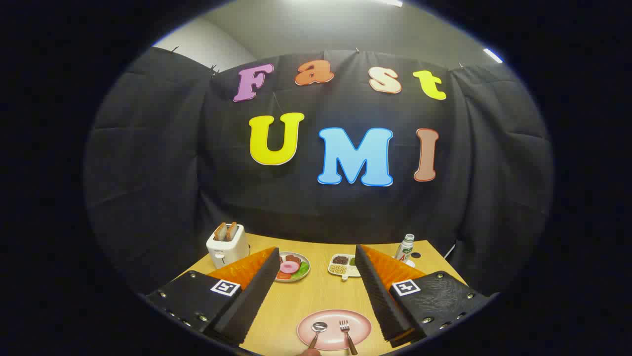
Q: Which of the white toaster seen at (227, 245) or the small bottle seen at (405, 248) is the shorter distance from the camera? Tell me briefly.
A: It looks like the white toaster is nearer.
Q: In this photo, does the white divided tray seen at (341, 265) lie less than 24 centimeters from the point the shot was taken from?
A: No
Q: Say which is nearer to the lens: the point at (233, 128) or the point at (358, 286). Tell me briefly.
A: Pretty sure it's the point at (358, 286).
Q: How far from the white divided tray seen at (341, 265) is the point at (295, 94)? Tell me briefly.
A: I'd say 95.2 centimeters.
